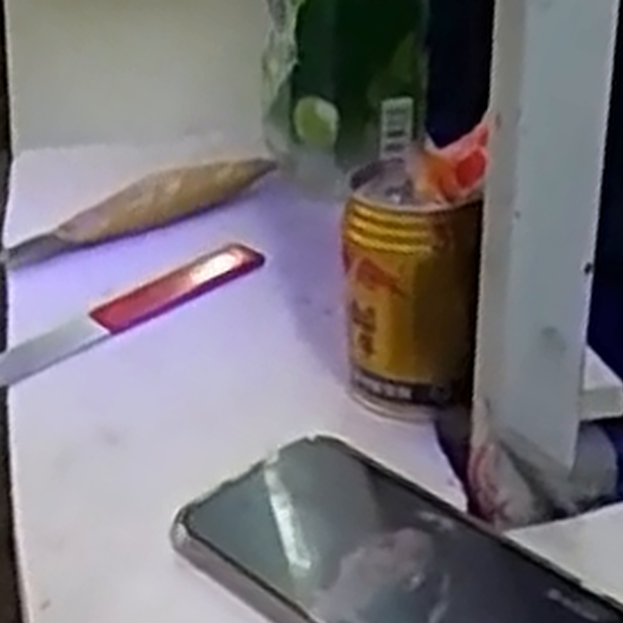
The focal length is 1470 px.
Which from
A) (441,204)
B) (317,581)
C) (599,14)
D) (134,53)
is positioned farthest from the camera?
(134,53)

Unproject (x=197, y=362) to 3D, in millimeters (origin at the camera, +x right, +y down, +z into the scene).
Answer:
(-49, 22, 635)

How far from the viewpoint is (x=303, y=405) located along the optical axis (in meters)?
0.60

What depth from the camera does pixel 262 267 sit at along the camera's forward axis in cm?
71.7

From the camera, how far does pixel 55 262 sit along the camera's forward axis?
0.72 metres

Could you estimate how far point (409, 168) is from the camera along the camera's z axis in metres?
0.59

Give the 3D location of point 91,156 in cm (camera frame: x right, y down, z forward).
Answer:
(-12.6, -8.9, 83.6)

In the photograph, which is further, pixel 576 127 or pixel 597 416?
pixel 597 416

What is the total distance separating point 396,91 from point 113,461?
273 mm

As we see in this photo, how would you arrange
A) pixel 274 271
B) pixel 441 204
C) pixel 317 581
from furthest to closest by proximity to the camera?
pixel 274 271, pixel 441 204, pixel 317 581

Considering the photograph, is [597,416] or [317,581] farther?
[597,416]

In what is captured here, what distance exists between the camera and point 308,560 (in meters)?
0.51

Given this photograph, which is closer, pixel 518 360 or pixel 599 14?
pixel 599 14

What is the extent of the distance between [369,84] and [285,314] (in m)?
0.14

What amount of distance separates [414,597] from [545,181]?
0.14 m

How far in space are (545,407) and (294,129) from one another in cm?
29.1

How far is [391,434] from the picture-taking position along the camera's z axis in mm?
589

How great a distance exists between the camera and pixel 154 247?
0.72m

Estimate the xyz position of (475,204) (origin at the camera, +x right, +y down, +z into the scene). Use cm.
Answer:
(6.1, -4.0, 55.2)

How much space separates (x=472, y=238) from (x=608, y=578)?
134mm

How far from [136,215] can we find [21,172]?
0.408ft

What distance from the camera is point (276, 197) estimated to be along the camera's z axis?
2.532ft

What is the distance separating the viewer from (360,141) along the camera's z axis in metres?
0.75
